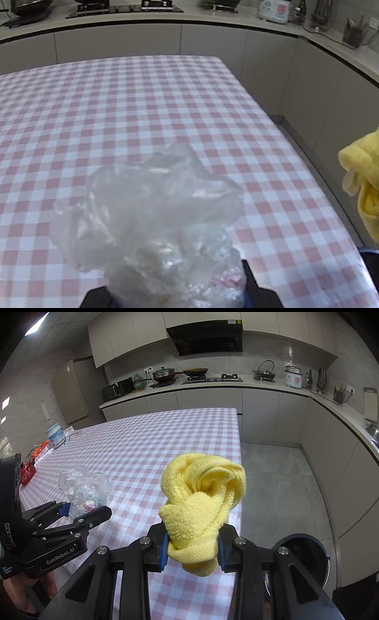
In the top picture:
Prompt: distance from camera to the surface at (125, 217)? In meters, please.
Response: Approx. 0.079 meters

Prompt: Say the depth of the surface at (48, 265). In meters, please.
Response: Approx. 0.181 meters

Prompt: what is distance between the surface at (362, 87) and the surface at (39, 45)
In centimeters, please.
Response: Approx. 190.8 centimeters

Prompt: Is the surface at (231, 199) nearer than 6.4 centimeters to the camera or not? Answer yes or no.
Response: No

